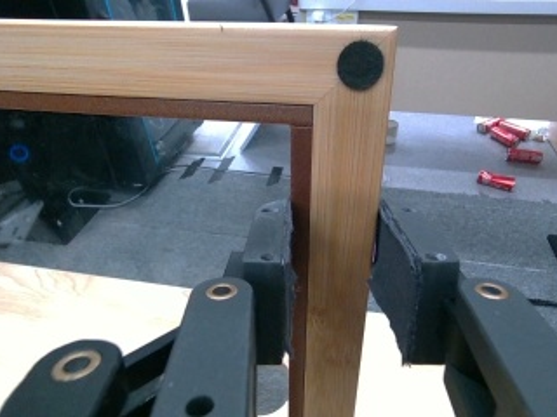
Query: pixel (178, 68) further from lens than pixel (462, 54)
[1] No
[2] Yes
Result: [1] No
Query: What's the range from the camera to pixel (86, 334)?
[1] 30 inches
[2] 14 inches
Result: [2] 14 inches
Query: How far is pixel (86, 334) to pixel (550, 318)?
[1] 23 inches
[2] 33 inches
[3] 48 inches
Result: [3] 48 inches
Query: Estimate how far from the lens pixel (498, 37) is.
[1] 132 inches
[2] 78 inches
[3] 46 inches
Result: [3] 46 inches
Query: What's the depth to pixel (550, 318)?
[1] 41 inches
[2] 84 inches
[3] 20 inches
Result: [1] 41 inches
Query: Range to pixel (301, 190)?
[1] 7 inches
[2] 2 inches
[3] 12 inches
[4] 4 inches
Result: [4] 4 inches
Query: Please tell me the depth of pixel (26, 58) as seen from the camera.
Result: 4 inches
